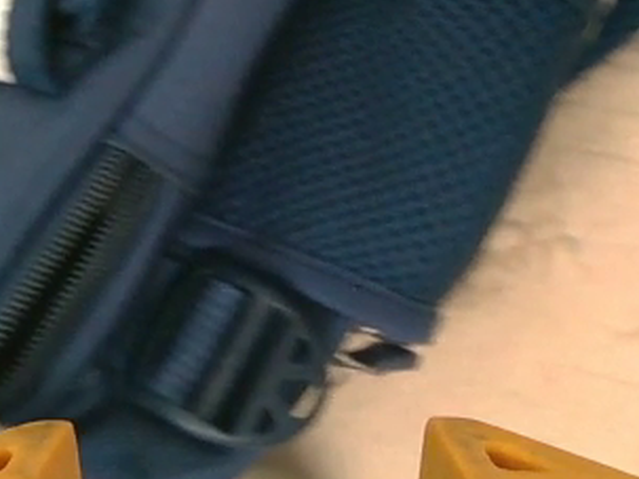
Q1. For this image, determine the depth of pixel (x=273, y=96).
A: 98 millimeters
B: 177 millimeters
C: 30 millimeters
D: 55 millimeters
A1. B: 177 millimeters

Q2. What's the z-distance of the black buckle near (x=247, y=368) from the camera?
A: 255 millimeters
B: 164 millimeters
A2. B: 164 millimeters

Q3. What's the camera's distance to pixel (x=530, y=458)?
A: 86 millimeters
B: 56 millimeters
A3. A: 86 millimeters

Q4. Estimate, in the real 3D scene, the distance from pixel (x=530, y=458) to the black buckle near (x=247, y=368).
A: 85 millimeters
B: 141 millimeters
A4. A: 85 millimeters

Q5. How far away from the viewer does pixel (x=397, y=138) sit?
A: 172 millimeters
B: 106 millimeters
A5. A: 172 millimeters

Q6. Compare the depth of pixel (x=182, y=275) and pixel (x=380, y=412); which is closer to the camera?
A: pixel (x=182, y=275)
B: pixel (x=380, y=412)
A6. A: pixel (x=182, y=275)

